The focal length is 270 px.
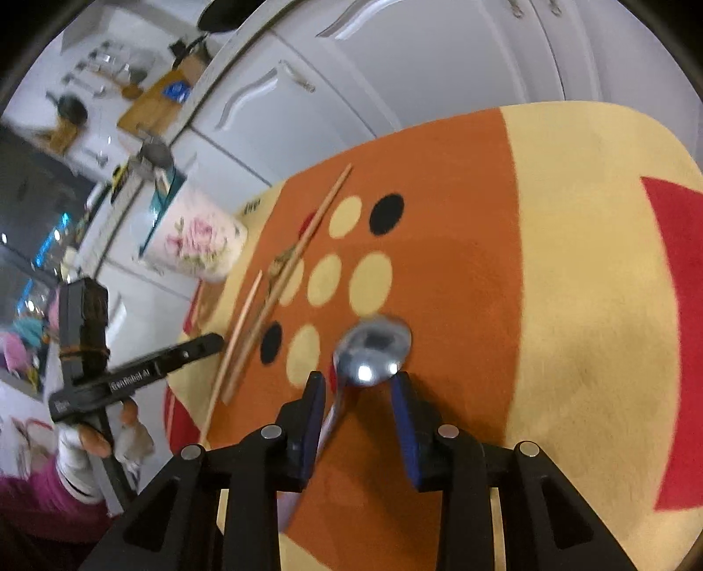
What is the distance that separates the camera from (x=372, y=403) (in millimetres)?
130

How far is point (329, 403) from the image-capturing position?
145mm

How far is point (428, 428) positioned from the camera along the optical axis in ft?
0.266

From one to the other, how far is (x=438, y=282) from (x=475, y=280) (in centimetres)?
2.0

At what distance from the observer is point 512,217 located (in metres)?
0.117

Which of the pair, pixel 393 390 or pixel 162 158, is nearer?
pixel 393 390

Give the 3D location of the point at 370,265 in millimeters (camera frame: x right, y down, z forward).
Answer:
(10, -29, 166)

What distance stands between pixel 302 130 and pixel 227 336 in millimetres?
582

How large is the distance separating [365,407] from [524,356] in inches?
3.13

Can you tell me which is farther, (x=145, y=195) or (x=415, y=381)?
(x=145, y=195)

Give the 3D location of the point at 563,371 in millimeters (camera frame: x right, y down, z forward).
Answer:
(82, 23, 81)

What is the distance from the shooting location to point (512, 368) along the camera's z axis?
96mm

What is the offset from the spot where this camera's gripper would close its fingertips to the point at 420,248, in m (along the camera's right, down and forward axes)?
(0.037, -0.072, 0.018)

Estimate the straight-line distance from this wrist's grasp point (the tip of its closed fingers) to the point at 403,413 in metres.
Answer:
0.040

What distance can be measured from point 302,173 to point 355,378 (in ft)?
0.862

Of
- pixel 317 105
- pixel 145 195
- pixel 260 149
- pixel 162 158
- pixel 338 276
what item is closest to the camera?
pixel 338 276

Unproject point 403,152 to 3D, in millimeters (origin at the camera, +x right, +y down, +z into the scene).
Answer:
(40, -130, 191)

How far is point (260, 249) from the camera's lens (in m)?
0.273

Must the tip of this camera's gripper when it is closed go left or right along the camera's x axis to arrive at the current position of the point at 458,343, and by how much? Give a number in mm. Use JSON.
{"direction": "right", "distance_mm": 46}

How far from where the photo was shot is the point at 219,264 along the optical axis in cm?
29.6

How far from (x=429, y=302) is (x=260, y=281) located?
173mm

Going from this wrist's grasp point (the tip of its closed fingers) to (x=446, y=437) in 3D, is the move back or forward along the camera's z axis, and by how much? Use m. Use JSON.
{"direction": "back", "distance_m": 0.054}

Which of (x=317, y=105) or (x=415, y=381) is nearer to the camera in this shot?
(x=415, y=381)

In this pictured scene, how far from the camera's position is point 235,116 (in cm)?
53.5

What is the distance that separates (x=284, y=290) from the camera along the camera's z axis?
21.4 cm

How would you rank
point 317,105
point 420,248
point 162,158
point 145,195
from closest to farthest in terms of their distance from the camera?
point 420,248, point 162,158, point 317,105, point 145,195

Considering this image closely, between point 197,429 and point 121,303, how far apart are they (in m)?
0.549
